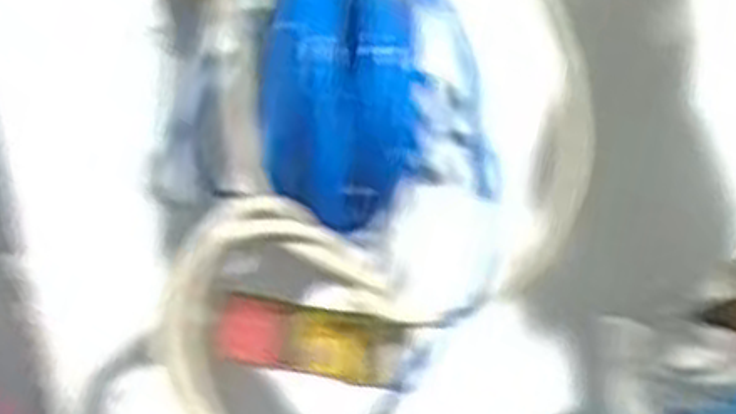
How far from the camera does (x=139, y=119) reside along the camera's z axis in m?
0.701

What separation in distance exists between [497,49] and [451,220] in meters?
0.109

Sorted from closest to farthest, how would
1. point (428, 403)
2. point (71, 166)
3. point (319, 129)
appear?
point (319, 129) < point (71, 166) < point (428, 403)

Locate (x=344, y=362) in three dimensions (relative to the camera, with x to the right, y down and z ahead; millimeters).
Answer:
(-12, 82, 667)

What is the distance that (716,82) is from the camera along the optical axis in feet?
2.848

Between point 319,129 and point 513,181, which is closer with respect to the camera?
point 319,129

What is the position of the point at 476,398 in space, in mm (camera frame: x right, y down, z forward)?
(71, 125, 824)

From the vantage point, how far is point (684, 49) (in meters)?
0.881

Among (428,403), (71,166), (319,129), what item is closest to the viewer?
(319,129)

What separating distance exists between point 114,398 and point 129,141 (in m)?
0.139

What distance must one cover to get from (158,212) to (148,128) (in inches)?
1.82

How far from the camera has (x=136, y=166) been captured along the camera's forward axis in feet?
2.299

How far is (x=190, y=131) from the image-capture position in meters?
0.704

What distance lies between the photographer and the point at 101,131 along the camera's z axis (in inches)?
26.98

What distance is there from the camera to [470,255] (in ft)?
2.650

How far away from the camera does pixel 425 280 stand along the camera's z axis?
2.612 feet

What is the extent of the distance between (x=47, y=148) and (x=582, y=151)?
0.355 m

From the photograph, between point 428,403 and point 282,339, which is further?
point 428,403

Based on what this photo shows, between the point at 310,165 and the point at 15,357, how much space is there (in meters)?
0.188

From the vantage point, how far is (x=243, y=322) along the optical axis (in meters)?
0.673

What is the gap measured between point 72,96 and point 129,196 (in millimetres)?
63

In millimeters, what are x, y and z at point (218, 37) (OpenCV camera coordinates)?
(-78, -89, 680)
